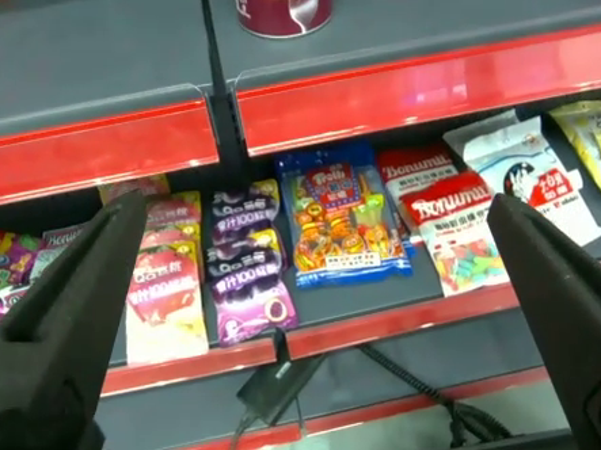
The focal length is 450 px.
**Question:** Looking from the camera, how much further away is the spot at pixel (314, 401) than the spot at pixel (201, 218)?
a) 0.147m
b) 0.401m
c) 0.243m
d) 0.089m
**Answer:** c

**Question:** What's the camera's distance to the spot at pixel (80, 170)?
a) 0.557m
b) 0.273m
**Answer:** b

**Question:** Camera distance of the spot at pixel (49, 247)?
a) 1.118m
b) 0.698m
**Answer:** b

**Question:** distance the spot at pixel (201, 218) and the spot at pixel (296, 304)
a) 0.102m
b) 0.212m
**Answer:** b

**Question:** What is the depth separation between the spot at pixel (276, 8) and the spot at pixel (296, 304), the farther of the two?
a) 0.348m
b) 0.563m
**Answer:** a

**Question:** The spot at pixel (14, 254) is how far from the camera?
a) 1.006m
b) 0.688m
**Answer:** b

